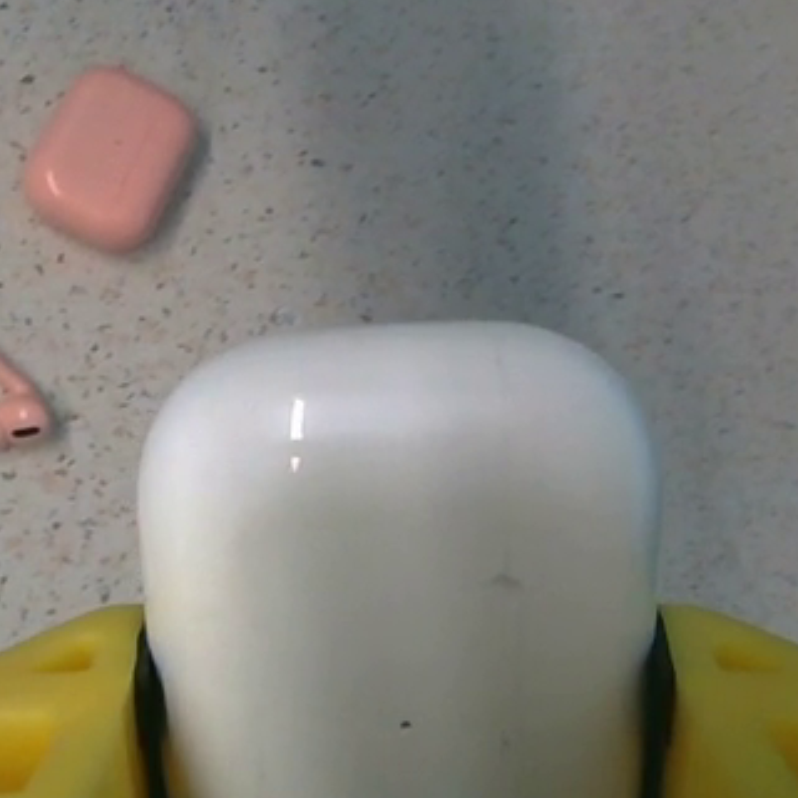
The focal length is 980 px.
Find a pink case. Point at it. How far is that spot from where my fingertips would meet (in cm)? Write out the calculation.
Where the fingertips would meet: pixel (405, 664), depth: about 9.3 cm
Pink case: pixel (103, 170), depth: about 30.5 cm
Ahead = object depth - fingertip depth = 30.5 - 9.3 = 21.2 cm
Right of the fingertips: about -9.2 cm
Down from the fingertips: about -7.6 cm
Distance = sqrt(ahead^2 + right^2 + down^2) = sqrt(21.2^2 + (-9.2)^2 + (-7.6)^2) = 24.3 cm
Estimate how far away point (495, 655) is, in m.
0.075
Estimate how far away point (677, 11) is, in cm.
49.0
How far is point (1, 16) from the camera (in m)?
0.326
